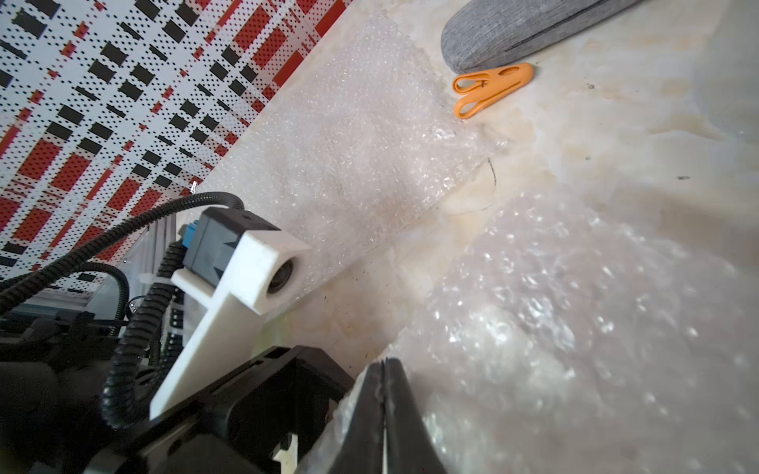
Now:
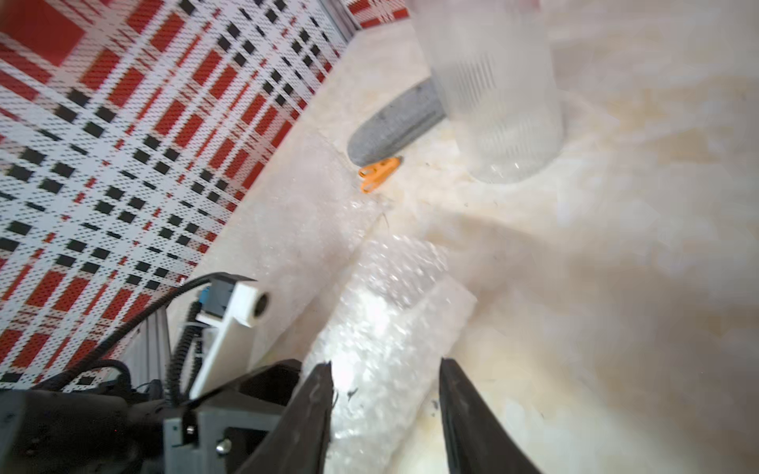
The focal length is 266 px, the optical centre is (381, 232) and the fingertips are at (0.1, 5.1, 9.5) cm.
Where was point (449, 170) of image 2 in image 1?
[643, 105]
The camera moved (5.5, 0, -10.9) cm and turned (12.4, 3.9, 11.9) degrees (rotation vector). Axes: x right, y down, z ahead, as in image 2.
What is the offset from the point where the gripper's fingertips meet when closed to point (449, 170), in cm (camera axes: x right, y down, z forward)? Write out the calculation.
Match in image 1: (643, 105)
Lens distortion: small
With the camera's turn undone = (643, 105) rotated by (-12.4, -3.9, -11.9) degrees = (568, 133)
Shift in x = 568 - 449 = 119 px
Pixels from centre = 568 - 381 = 187 px
Depth = (focal length · move right - pixels from centre · move ahead) / shift = (266 · 5.5 - 187 · (-10.9)) / 119 = (1463 - (-2038.3)) / 119 = 3501.3 / 119 = 29.4 cm
Right of the camera ≈ 7.5 cm
Down from the camera ≈ -6.4 cm
Offset = (right, down, depth) - fingertips = (7.5, -6.4, 29.4) - (0.1, 5.1, 9.5) = (7.4, -11.5, 19.9) cm
Between the fingers? no
